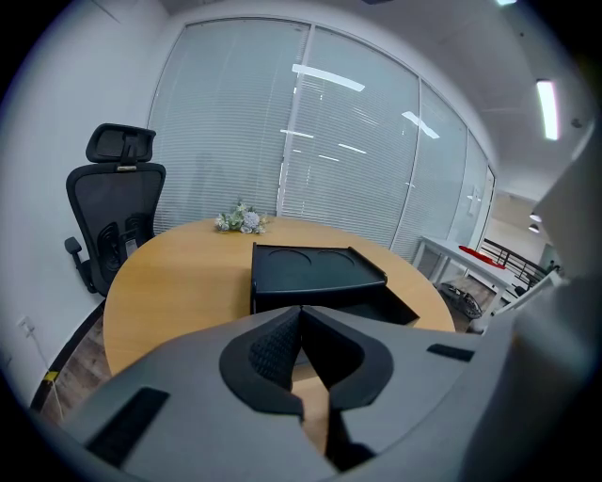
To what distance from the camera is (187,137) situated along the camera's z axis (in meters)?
0.64

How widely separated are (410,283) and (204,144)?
1.22m

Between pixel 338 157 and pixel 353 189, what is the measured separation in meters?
0.25

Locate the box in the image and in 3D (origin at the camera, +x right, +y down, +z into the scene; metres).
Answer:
[314,269], at (0.024, 0.048, 0.234)

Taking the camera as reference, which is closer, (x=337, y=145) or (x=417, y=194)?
(x=337, y=145)

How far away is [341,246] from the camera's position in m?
0.56

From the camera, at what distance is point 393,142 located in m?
0.86

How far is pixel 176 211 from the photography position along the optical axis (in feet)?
2.60

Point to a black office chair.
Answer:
(118, 216)

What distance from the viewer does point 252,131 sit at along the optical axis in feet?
2.35

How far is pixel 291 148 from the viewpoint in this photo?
2.601 ft

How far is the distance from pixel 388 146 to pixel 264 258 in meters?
1.23

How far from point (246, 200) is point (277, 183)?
230 mm

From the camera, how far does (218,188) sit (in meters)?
0.81

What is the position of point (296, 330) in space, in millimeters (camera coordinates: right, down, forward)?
(-3, 67, 95)

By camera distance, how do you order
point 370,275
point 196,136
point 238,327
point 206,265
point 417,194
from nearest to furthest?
1. point 238,327
2. point 370,275
3. point 206,265
4. point 196,136
5. point 417,194

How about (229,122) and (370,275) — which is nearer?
(370,275)

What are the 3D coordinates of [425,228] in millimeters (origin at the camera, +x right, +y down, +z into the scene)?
(1331, -134, 1225)

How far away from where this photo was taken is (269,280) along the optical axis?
0.19 metres
